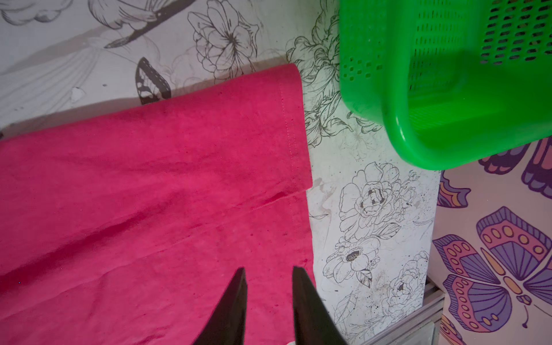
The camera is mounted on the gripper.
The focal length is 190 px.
> How far must the fingertips go to be at the crimson cloth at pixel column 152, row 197? Tell me briefly.
Measured from the fingertips, the crimson cloth is 13.4cm away.
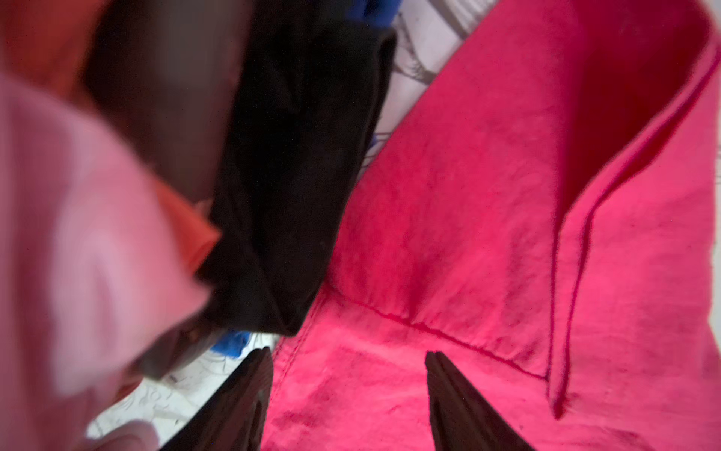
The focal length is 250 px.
> How far must the fingertips go to be at the dark garment at pixel column 319, row 60? Use a full sentence.
Measured from the fingertips, the dark garment at pixel column 319, row 60 is 9.8cm away.
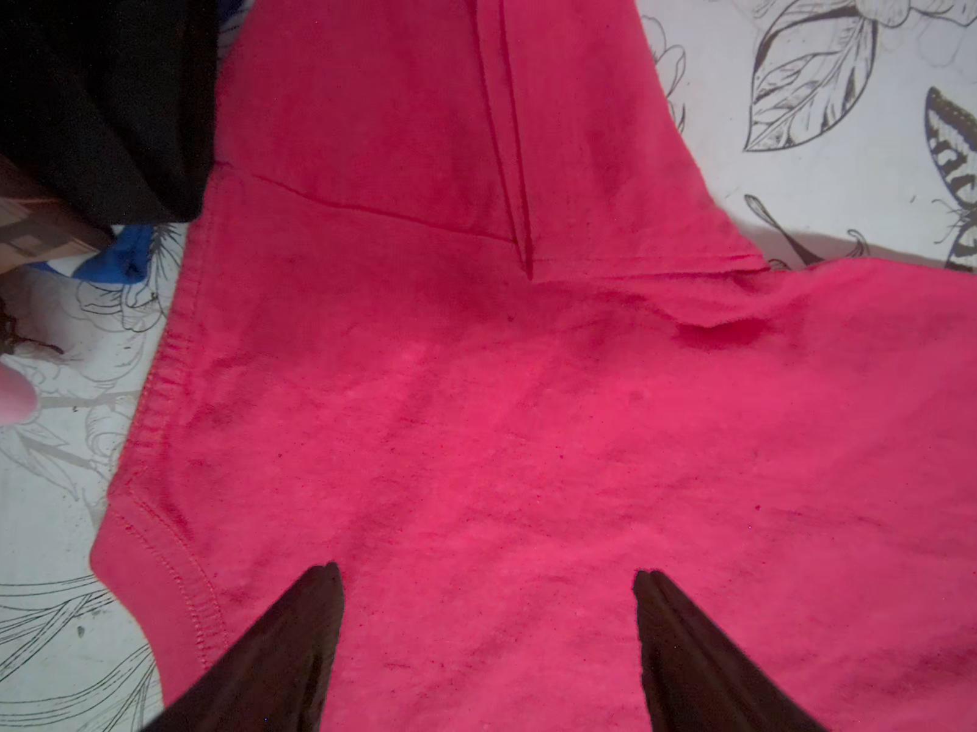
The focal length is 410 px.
> How far must the fingertips go to be at the dark garment at pixel column 82, row 89? Use a full sentence.
Measured from the fingertips, the dark garment at pixel column 82, row 89 is 16.2cm away.
